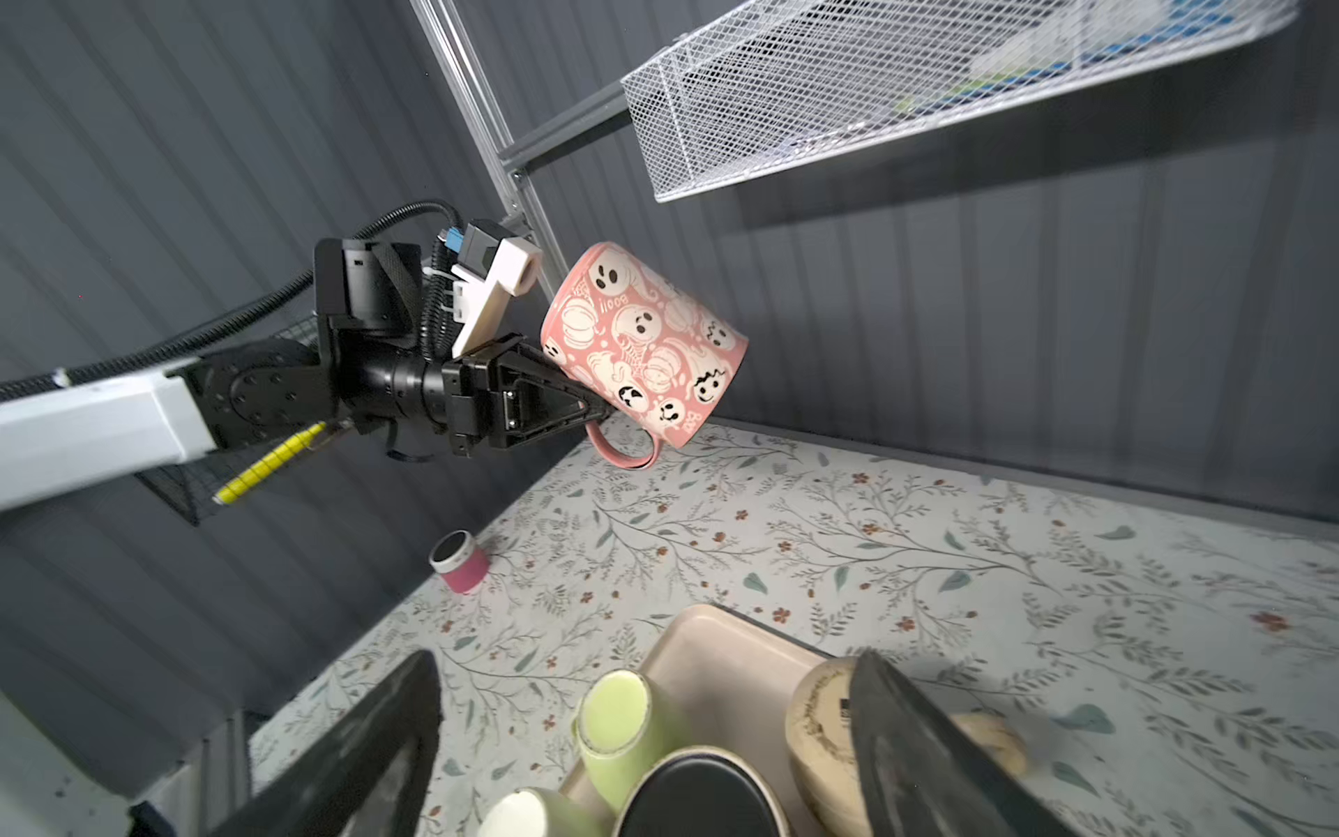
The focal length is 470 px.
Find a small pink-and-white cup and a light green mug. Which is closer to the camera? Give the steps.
Small pink-and-white cup: at (457, 559), depth ≈ 64.6 cm
Light green mug: at (630, 727), depth ≈ 31.7 cm
Compare the depths: 31.7 < 64.6
Answer: light green mug
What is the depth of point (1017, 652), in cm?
35.6
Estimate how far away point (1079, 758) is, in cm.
29.8
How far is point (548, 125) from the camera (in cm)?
66.4
